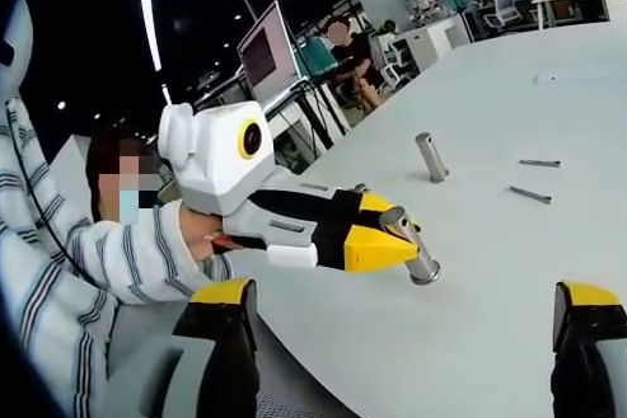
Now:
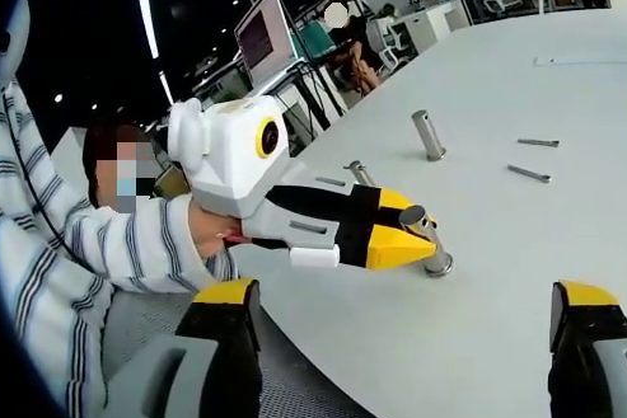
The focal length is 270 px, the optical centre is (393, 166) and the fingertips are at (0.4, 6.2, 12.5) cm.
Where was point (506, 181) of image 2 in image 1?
[508, 202]
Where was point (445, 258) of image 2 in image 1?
[432, 265]
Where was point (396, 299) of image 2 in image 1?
[387, 308]
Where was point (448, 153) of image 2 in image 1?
[451, 174]
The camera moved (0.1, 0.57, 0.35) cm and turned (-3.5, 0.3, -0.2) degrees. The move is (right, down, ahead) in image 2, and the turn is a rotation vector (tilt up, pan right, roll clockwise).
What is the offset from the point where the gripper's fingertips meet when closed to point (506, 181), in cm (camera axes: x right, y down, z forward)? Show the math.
In image 1: (508, 202)
Lens distortion: small
Without the rotation = (508, 202) rotated by (3.5, -0.3, 0.2) degrees = (506, 186)
Shift in y = 186 - 181 = 5 px, too small to triangulate
Depth by eye ≈ 25.7 cm
Right of the camera ≈ 11.5 cm
Down from the camera ≈ 1.6 cm
From the fingertips = (right, down, depth) - fingertips = (11.5, 1.6, 25.7) - (0.4, 6.2, 12.5) = (11.1, -4.6, 13.2) cm
Would the fingertips close on that exact spot? no
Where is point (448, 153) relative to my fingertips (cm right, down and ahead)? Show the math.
In image 1: (451, 174)
Lens distortion: small
Without the rotation = (451, 174) rotated by (3.5, -0.3, 0.2) degrees = (450, 158)
Shift in y = 158 - 153 = 5 px, too small to triangulate
Depth by eye ≈ 34.3 cm
Right of the camera = (x - centre x) · depth / focal length = (448 - 393) · 34.3 / 270 = 7.0 cm
Down from the camera = (y - centre y) · depth / focal length = (153 - 166) · 34.3 / 270 = -1.7 cm
From the fingertips = (right, down, depth) - fingertips = (7.0, -1.7, 34.3) - (0.4, 6.2, 12.5) = (6.6, -7.9, 21.8) cm
Would the fingertips close on that exact spot? no
